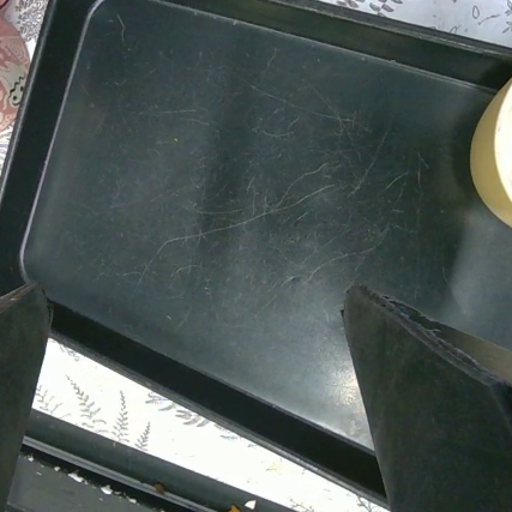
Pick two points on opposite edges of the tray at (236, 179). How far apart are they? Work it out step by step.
True size ~ 23.9 cm
Edges: (250, 435), (355, 14)
Size in pixels = sqrt((355 - 250)**2 + (435 - 14)**2) = 434 px
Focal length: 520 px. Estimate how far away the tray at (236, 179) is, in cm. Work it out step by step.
Depth = focal length * true size / size in pixels = 520 * 23.9 / 434 = 28.6 cm
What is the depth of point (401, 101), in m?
0.284
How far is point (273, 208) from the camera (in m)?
0.310
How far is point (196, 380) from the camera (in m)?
0.325
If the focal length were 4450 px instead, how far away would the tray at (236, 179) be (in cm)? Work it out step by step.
Depth = focal length * true size / size in pixels = 4450 * 23.9 / 434 = 245.1 cm
